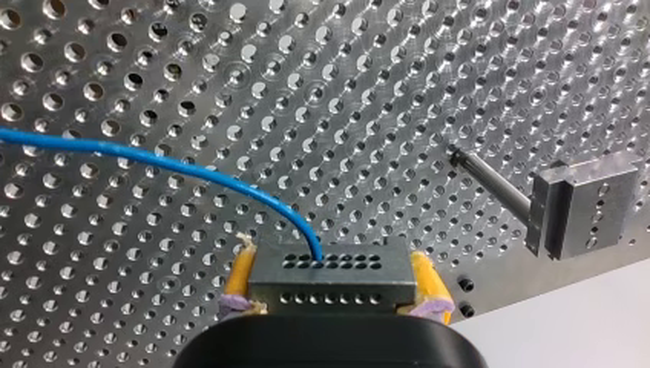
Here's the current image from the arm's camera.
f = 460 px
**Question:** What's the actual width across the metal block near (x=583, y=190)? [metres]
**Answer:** 0.040 metres.

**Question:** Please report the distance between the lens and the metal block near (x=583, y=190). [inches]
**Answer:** 7.4 inches.

